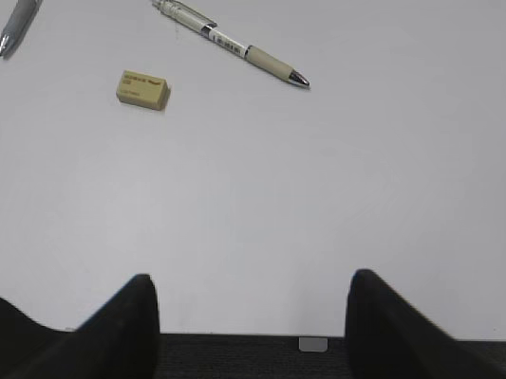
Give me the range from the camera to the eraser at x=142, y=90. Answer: around 34.1 centimeters
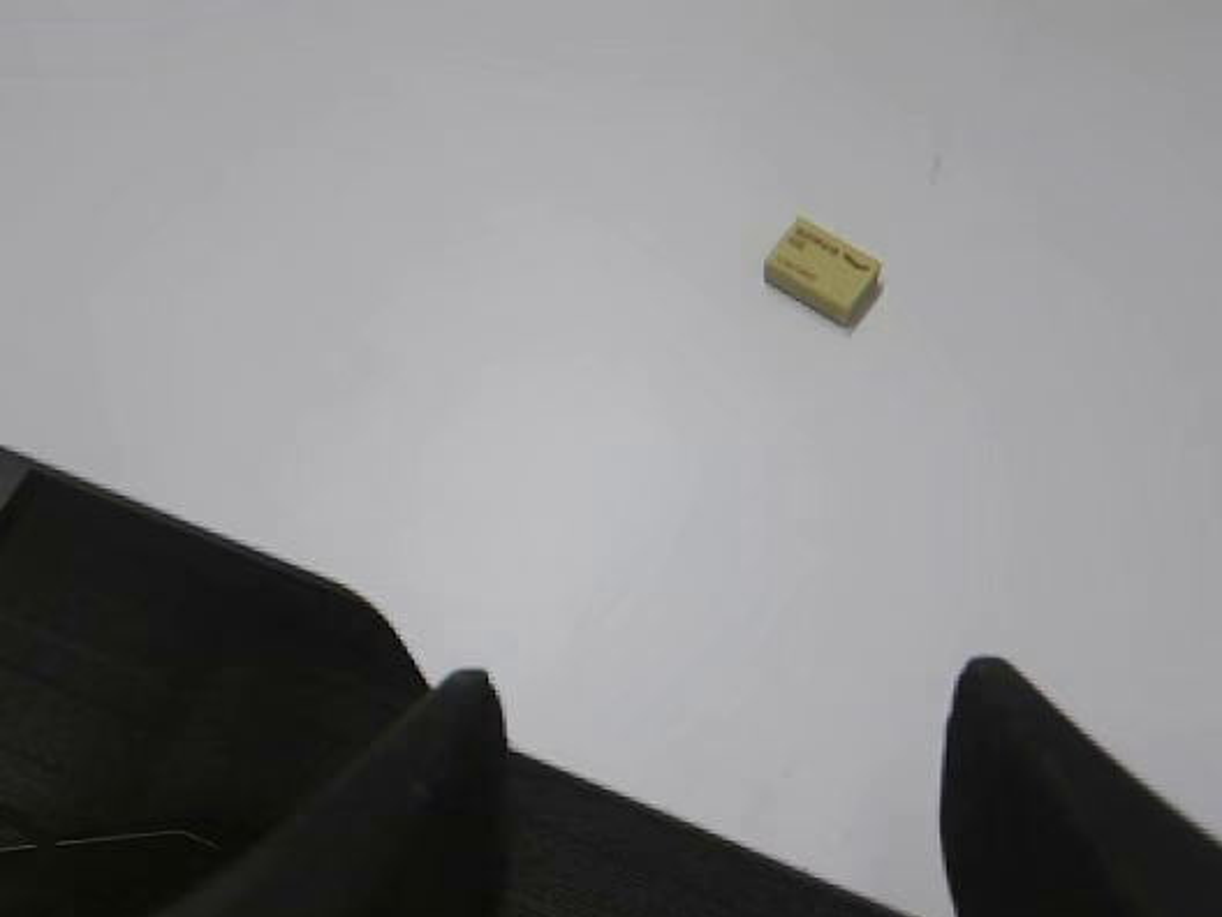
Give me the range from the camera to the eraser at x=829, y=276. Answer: around 35.7 centimeters
